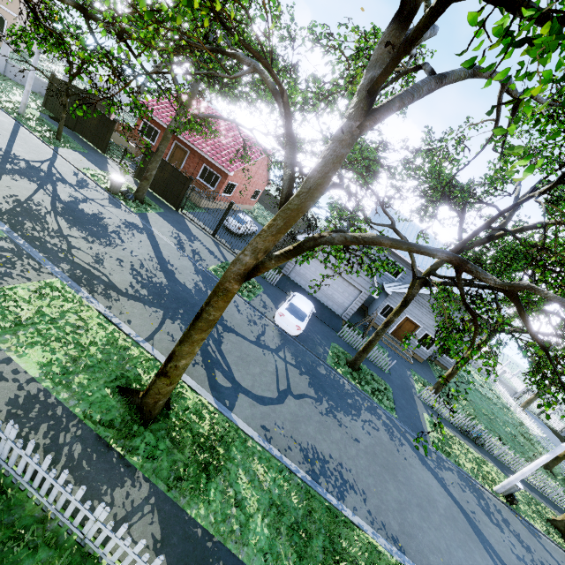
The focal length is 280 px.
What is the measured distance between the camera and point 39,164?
14414 millimetres

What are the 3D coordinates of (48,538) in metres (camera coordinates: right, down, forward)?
(-3.78, 4.15, 4.57)

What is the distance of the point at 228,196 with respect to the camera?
26891 millimetres

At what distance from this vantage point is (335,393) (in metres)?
13.4

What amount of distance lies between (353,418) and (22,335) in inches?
476

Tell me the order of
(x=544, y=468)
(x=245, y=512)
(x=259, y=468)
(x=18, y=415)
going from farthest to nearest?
1. (x=544, y=468)
2. (x=259, y=468)
3. (x=245, y=512)
4. (x=18, y=415)

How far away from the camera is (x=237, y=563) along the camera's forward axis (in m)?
5.83

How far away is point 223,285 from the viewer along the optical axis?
5664 mm

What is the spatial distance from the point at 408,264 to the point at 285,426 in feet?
69.1

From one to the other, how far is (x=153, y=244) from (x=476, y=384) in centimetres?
3374

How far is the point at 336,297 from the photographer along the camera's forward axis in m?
20.5

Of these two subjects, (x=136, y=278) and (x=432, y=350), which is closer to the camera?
(x=136, y=278)

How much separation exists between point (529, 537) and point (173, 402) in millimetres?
17701

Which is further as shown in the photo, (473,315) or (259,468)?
(259,468)

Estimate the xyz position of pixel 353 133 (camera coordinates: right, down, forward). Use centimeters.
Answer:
(118, -247, 470)

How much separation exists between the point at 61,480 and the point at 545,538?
70.0 feet

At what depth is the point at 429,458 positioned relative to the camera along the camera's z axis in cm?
1362

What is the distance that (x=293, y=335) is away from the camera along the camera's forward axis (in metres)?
14.8

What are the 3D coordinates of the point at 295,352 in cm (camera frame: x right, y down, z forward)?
(65, 354, 1427)

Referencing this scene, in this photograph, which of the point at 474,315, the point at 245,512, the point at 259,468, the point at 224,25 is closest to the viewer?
the point at 224,25

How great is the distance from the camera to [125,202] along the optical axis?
1675 centimetres

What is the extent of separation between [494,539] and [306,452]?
31.0ft

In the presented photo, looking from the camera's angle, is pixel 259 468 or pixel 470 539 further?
pixel 470 539
